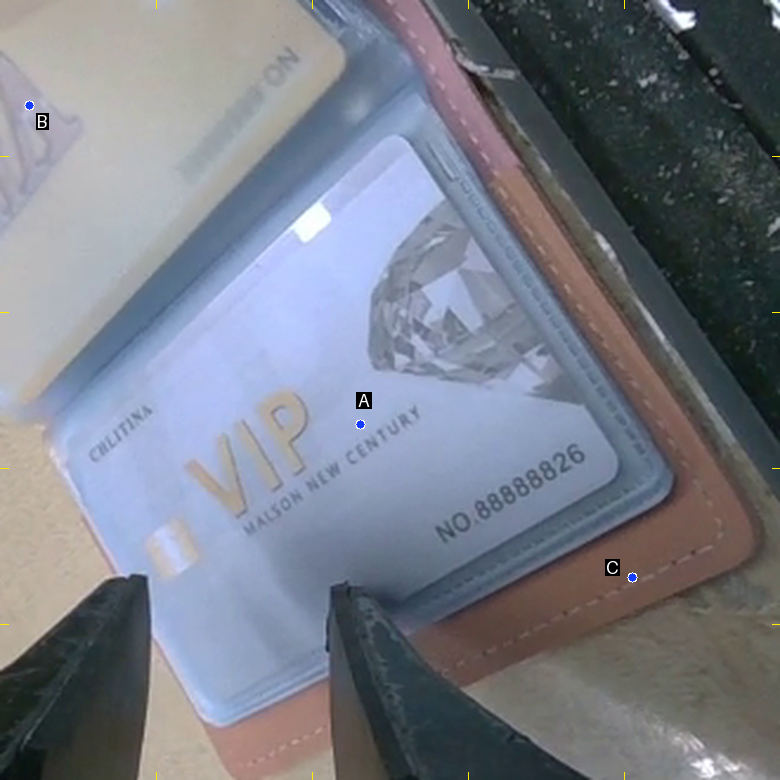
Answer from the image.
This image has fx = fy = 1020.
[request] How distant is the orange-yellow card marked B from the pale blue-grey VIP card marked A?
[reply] 7cm
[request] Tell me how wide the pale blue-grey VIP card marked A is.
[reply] 6cm
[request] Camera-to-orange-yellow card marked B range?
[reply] 15cm
